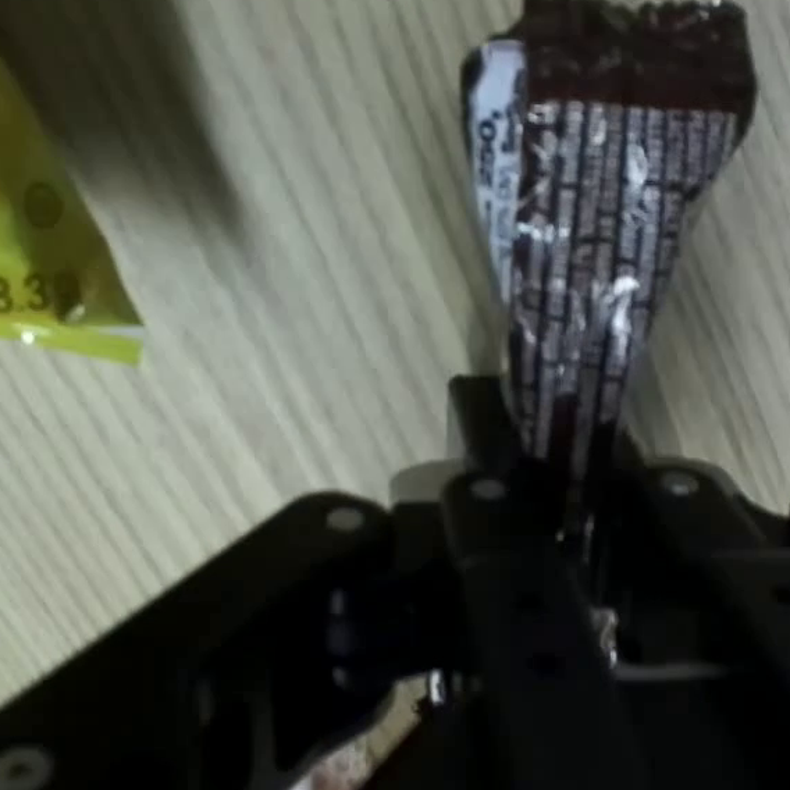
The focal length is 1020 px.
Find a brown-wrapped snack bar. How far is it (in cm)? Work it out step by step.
Position in the image: (602, 206)
Edges: (469, 156), (678, 249)
Size in the image = sqrt((678 - 469)^2 + (249 - 156)^2) = 229 px
Real size: about 2.7 cm
Depth = focal length * real size / size in the image = 1020 * 2.7 / 229 = 12.0 cm
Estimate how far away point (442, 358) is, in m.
0.185
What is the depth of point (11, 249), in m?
0.136
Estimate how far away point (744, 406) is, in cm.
18.0
